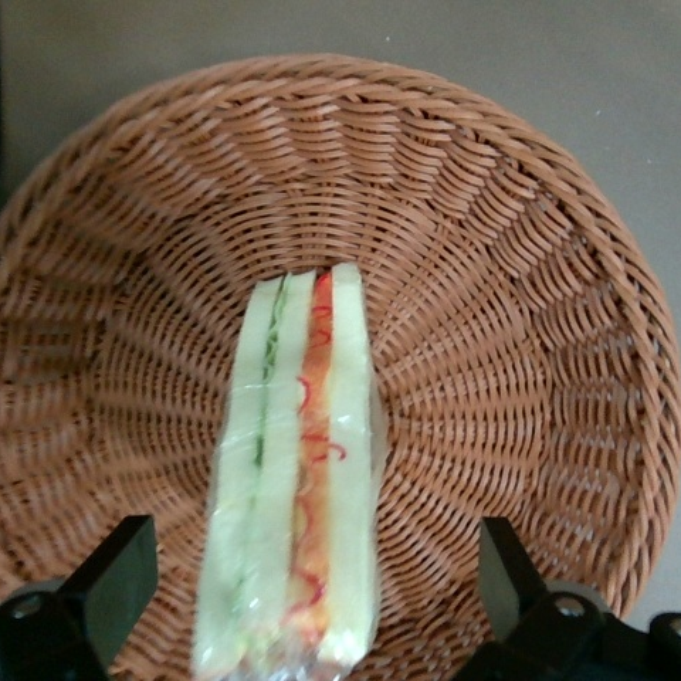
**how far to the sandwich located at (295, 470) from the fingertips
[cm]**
about 1.9 cm

